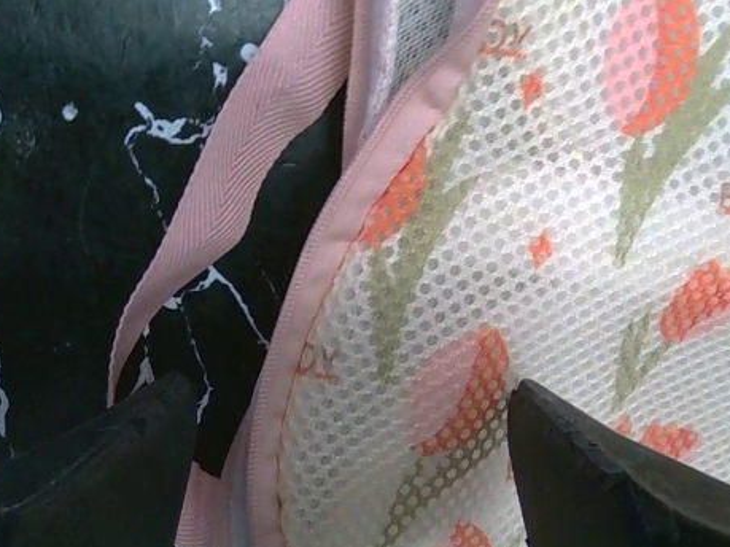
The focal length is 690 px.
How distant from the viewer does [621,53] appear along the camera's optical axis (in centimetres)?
13.2

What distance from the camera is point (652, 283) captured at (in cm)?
14.7

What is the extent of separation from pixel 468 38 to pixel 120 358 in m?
0.102

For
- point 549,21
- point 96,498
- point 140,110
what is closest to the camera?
point 96,498

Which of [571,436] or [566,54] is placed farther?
[566,54]

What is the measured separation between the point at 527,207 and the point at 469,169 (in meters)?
0.014

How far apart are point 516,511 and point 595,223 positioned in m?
0.067

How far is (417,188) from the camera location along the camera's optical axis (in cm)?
13.1

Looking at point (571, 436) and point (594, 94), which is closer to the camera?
point (571, 436)

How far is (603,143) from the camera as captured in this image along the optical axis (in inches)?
5.38

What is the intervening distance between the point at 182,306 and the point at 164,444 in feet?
0.132

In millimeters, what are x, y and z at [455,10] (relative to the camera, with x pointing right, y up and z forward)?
(16, 47, 125)

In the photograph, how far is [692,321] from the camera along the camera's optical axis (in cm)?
15.3

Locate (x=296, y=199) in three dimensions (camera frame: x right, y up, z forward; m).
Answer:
(-0.015, 0.017, 0.157)

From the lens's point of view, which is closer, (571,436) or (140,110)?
(571,436)

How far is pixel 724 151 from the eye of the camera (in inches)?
5.57

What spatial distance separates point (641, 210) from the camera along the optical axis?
14.2 centimetres

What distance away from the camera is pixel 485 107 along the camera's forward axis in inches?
5.08

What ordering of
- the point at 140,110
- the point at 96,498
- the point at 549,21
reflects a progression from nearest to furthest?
the point at 96,498 < the point at 549,21 < the point at 140,110

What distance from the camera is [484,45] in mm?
124

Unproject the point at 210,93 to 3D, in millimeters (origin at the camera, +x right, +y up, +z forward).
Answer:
(-33, 38, 147)

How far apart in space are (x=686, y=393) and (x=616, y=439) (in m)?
0.067

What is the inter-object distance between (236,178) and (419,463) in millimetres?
72
